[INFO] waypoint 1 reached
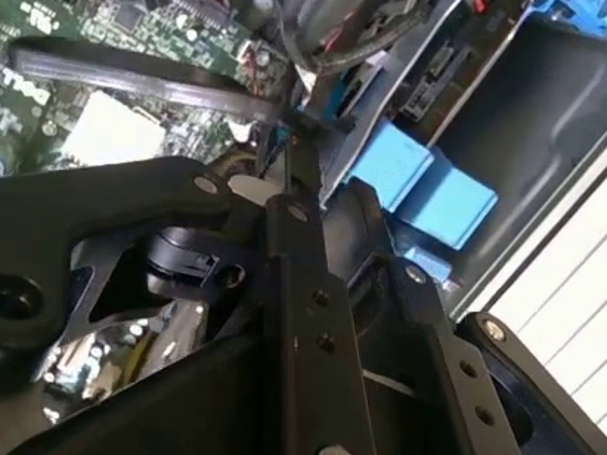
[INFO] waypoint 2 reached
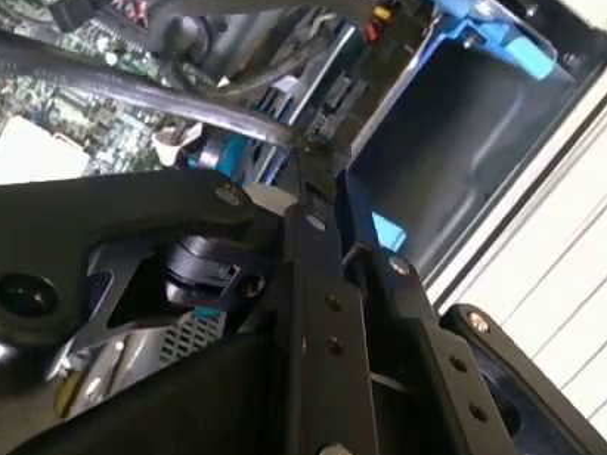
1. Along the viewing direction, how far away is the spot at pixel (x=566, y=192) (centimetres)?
approximately 36.8 centimetres
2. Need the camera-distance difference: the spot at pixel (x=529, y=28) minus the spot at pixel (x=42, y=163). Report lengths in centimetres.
approximately -13.3 centimetres
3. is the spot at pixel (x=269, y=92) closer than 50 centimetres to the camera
yes
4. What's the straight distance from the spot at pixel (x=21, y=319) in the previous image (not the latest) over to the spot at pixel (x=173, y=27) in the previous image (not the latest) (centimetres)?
approximately 27.2 centimetres
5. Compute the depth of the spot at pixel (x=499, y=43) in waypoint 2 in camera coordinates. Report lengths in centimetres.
approximately 19.4 centimetres
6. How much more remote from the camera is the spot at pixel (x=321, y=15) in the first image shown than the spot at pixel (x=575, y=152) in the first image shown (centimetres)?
approximately 10.7 centimetres
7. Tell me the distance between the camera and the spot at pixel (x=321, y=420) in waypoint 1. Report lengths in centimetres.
approximately 7.0 centimetres
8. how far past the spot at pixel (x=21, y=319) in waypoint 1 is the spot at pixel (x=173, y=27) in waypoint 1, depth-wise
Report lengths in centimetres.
approximately 24.2 centimetres
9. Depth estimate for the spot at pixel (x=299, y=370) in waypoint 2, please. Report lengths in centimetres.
approximately 7.6 centimetres
